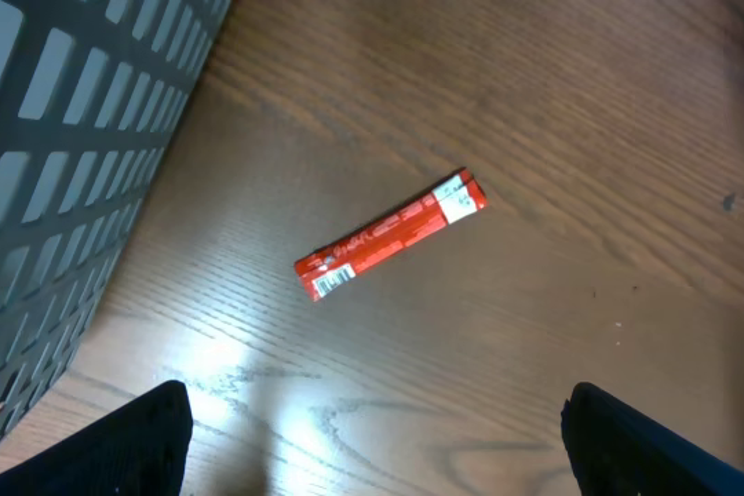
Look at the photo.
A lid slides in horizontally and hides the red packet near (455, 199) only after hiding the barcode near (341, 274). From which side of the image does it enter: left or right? Left
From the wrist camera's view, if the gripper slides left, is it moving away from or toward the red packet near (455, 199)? Away from
